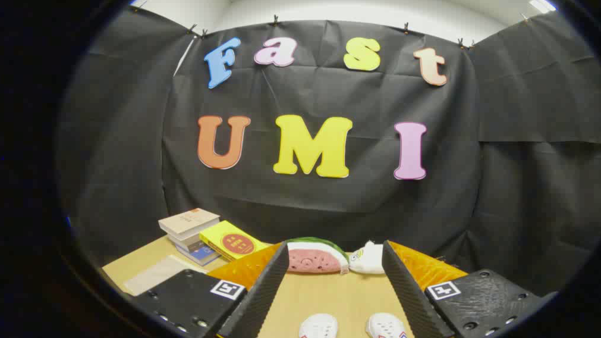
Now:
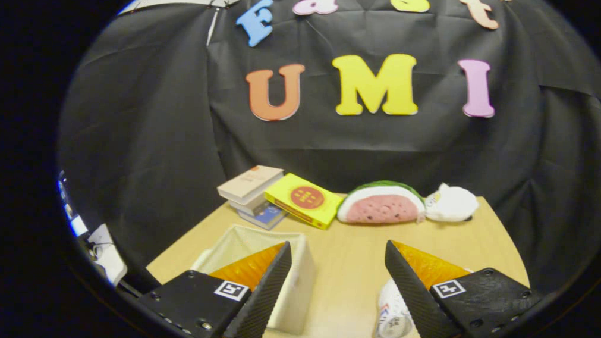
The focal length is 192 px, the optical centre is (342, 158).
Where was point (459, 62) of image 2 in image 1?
[396, 126]
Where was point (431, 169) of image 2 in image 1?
[357, 228]
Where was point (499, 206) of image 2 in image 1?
[435, 255]
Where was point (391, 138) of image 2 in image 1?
[320, 198]
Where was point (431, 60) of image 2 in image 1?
[369, 123]
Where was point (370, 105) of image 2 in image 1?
[305, 166]
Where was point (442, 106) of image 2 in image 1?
[373, 170]
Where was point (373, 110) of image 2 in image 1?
[306, 171]
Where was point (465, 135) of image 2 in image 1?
[395, 197]
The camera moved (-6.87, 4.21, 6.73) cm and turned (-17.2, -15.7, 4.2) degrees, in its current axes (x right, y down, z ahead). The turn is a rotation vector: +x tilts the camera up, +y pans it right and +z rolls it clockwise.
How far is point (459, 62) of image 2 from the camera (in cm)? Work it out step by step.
Match in image 1: (396, 126)
Lens distortion: too large to triangulate
Estimated depth ≈ 64.0 cm
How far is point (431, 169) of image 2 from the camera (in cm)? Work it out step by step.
Match in image 1: (357, 228)
Lens distortion: too large to triangulate
Estimated depth ≈ 83.6 cm
